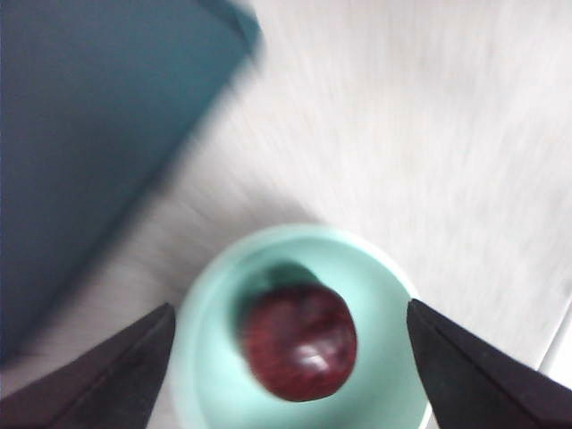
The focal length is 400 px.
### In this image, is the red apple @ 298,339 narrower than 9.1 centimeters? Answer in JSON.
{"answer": true}

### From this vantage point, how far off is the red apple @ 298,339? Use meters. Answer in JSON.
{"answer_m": 0.183}

